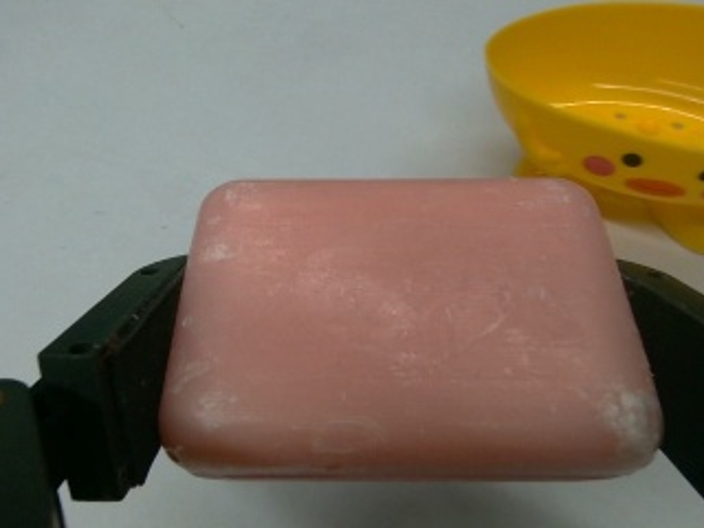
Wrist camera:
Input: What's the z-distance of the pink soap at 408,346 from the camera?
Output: I'd estimate 6.9 cm.
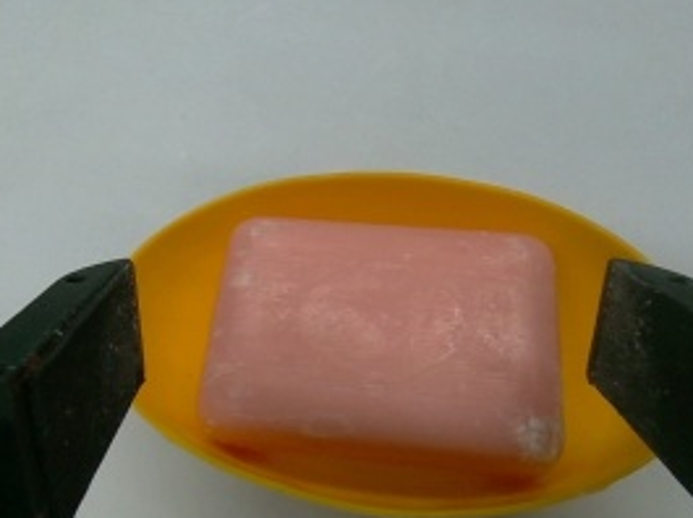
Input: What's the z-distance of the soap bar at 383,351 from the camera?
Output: I'd estimate 11.9 cm.
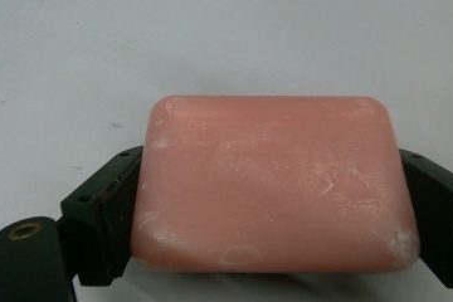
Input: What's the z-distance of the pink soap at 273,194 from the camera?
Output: I'd estimate 6.8 cm.
